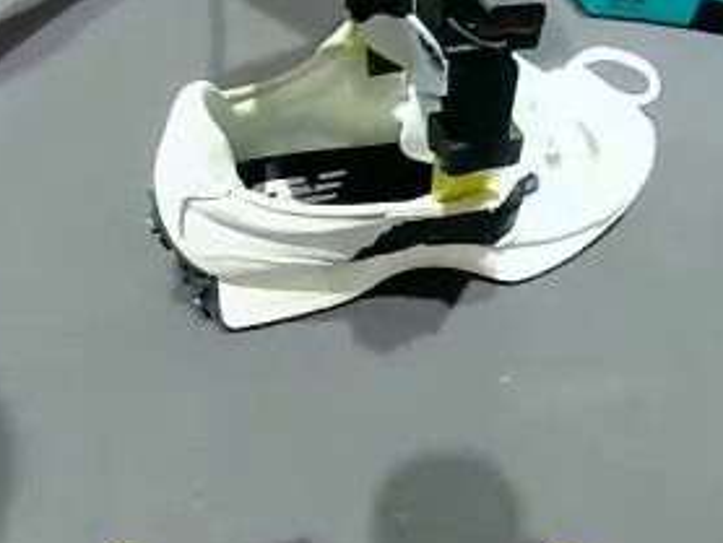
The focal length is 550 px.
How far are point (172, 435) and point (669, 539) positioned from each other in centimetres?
26.6

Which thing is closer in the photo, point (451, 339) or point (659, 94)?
point (451, 339)

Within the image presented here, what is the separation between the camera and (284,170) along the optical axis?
0.939 feet

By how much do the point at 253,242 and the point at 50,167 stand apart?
0.218 metres

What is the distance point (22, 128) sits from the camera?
0.376 meters

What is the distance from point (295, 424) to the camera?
0.263 metres

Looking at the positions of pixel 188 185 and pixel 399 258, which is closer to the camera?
pixel 188 185

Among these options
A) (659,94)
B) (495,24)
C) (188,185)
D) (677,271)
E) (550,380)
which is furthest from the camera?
(659,94)

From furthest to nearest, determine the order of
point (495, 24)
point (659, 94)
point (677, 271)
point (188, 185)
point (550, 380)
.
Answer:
point (659, 94), point (677, 271), point (550, 380), point (188, 185), point (495, 24)

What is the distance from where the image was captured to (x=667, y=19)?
1.477 ft

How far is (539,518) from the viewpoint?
0.239m

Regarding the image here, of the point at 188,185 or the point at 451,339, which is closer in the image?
the point at 188,185

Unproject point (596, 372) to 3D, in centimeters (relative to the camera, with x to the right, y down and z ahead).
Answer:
(12.8, 5.1, 27.8)

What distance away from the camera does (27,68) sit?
0.417 m

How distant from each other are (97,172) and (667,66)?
0.474 metres

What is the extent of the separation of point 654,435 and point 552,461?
64mm

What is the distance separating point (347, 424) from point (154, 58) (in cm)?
33.3

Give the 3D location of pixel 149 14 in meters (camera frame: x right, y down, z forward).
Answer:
(-0.189, -0.245, 0.445)

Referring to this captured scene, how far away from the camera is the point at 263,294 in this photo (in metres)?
0.281

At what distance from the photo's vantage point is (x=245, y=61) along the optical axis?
40.1 centimetres

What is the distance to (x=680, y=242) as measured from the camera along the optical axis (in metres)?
0.323

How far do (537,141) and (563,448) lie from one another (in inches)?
6.18

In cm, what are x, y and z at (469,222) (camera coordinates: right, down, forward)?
(5.1, -2.5, 26.2)
